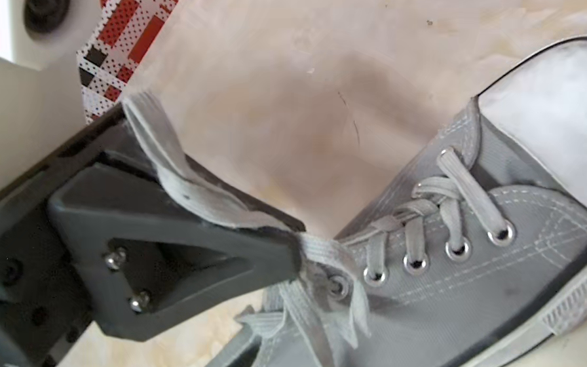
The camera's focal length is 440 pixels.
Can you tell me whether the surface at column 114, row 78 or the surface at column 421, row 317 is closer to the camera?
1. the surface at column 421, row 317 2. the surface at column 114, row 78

1.

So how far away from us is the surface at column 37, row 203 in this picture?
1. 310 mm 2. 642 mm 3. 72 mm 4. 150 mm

4.

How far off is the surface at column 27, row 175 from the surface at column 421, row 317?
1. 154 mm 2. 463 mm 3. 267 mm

1.

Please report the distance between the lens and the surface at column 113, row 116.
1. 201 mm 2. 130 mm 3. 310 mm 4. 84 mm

1.

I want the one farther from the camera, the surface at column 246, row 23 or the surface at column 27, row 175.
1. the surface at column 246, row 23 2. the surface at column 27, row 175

1.

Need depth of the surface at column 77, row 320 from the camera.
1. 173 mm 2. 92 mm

1.

